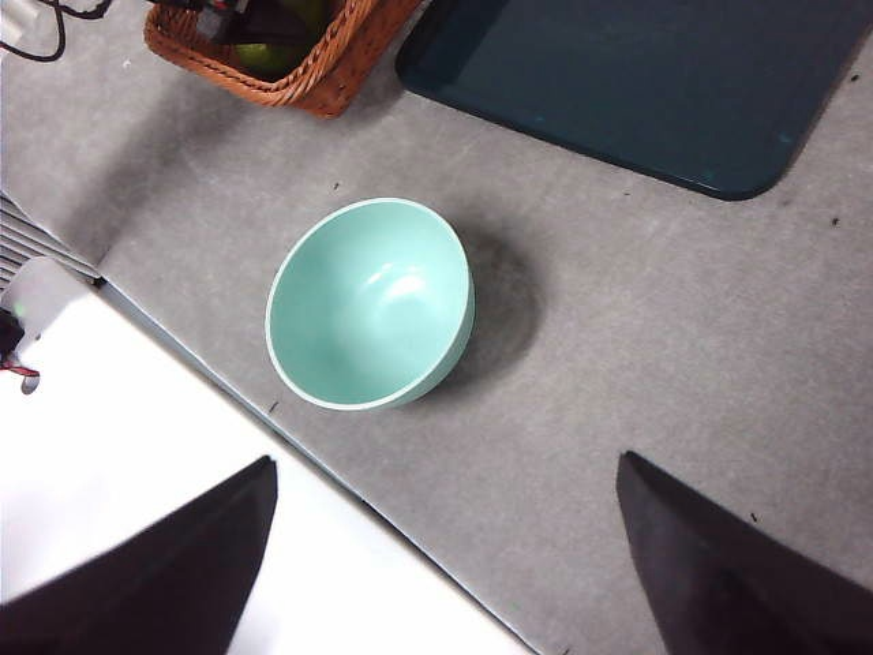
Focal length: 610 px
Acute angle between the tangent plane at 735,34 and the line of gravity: 89 degrees
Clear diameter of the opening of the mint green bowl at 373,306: 0.112 m
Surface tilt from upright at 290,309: 17 degrees
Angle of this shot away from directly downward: 29 degrees
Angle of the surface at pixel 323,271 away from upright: 16 degrees
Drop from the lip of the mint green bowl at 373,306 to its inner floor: 0.054 m
